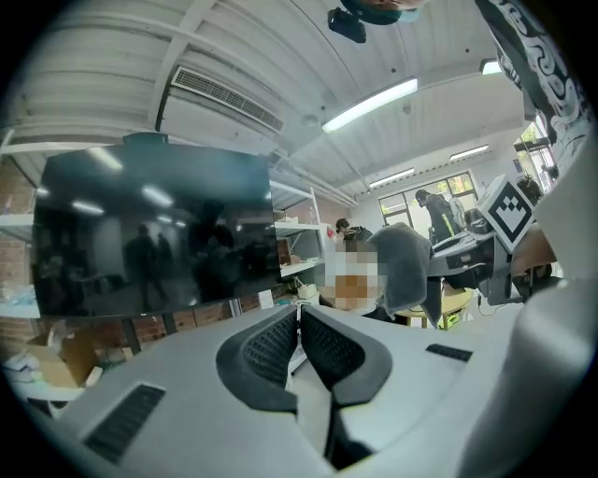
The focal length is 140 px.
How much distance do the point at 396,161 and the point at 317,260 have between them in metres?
3.399

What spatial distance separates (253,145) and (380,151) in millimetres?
2810

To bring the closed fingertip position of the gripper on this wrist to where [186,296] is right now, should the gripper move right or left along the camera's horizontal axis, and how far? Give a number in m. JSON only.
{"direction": "left", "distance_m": 0.457}

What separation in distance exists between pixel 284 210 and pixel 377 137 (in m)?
2.348

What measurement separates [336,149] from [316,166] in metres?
0.634

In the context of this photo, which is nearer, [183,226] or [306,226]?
[183,226]

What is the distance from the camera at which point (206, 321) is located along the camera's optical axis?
117.8 cm

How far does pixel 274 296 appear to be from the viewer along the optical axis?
187.6cm

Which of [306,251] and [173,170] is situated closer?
[173,170]

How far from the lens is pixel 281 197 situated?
69.82 inches

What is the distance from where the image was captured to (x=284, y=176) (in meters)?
2.397

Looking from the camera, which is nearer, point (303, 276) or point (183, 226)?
point (183, 226)

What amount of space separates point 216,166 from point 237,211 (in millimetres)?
250

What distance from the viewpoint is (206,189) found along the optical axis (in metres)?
0.552

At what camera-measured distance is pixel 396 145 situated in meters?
2.455

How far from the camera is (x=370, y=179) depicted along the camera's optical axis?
3.944 meters

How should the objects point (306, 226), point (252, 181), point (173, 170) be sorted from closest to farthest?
point (173, 170) < point (252, 181) < point (306, 226)

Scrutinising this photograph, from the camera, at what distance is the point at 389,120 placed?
5.946 ft

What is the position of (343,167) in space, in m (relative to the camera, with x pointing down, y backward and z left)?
(-1.718, -3.219, -1.105)

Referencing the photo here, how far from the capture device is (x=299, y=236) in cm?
217.4

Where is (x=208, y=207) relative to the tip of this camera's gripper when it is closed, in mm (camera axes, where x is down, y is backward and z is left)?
(-180, -444, 404)

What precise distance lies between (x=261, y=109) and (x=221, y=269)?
1786mm

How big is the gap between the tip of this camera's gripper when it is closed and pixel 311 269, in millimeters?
2010

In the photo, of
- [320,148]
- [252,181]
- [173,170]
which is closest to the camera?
[173,170]

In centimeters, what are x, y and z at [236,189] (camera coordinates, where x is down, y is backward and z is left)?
(-23.3, -64.1, 30.4)

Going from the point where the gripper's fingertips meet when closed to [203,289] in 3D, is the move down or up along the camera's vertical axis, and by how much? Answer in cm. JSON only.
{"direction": "down", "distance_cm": 16.9}

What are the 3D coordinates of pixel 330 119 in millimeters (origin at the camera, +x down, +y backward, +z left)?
(-1446, -1432, -388)
